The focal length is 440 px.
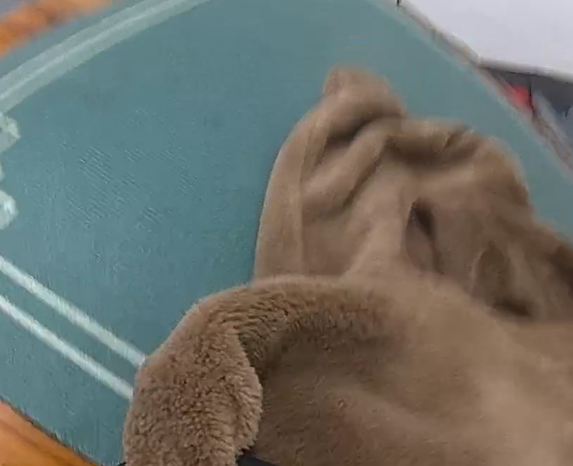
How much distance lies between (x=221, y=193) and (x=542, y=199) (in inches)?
19.18

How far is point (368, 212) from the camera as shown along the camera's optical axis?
0.873 feet

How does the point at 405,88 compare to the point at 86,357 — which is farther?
the point at 405,88

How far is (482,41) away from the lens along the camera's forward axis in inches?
65.75

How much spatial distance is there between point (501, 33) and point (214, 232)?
1.954 m

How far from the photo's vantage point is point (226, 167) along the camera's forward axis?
24.0cm

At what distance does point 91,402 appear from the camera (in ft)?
0.451

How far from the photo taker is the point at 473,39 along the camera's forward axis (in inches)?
66.04

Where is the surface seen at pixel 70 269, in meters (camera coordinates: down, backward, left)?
(0.013, -0.164, 0.089)

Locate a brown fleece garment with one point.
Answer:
(401, 342)

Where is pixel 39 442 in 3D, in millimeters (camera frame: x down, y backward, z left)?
(72, -121, 85)

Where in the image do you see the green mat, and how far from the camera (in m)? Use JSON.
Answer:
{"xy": [89, 202], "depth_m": 0.187}

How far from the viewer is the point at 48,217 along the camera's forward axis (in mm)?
172

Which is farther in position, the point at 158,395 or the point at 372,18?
the point at 372,18

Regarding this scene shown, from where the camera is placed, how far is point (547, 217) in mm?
497

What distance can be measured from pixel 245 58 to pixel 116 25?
0.334 feet

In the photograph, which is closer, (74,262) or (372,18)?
(74,262)

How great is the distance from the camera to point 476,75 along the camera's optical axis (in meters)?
0.690

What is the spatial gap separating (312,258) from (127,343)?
0.358 ft
